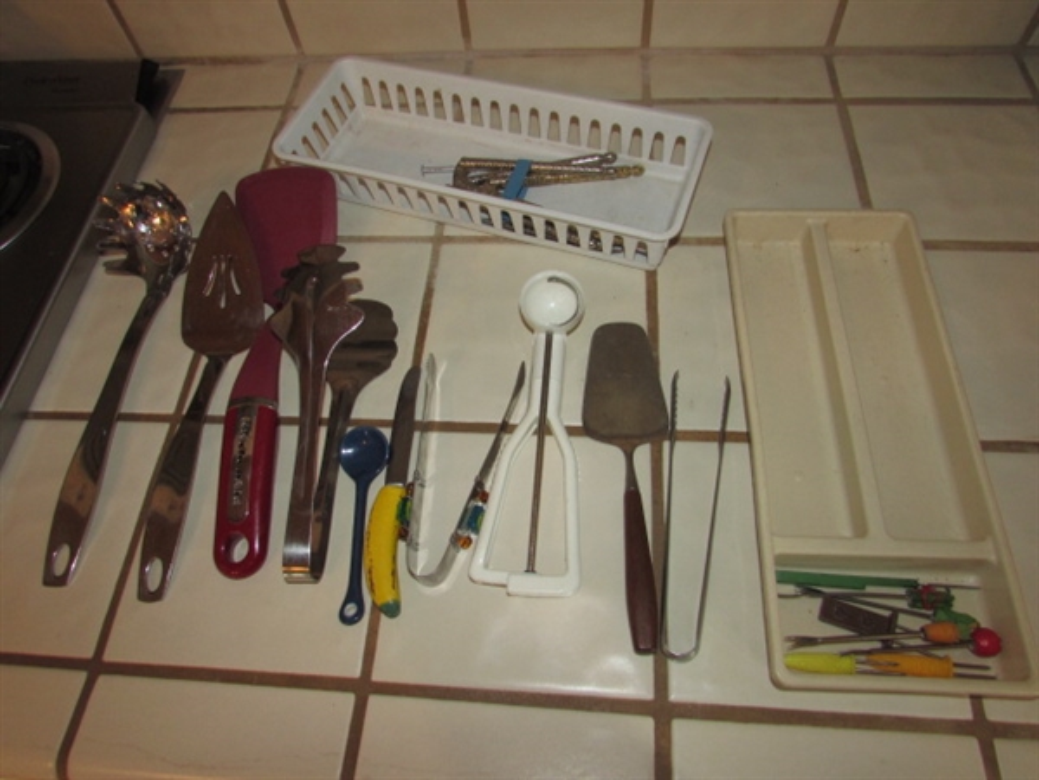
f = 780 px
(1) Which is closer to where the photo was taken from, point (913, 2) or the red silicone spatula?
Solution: The red silicone spatula
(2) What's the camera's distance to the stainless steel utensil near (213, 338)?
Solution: 52.1cm
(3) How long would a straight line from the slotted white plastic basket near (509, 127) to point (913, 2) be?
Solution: 31.7cm
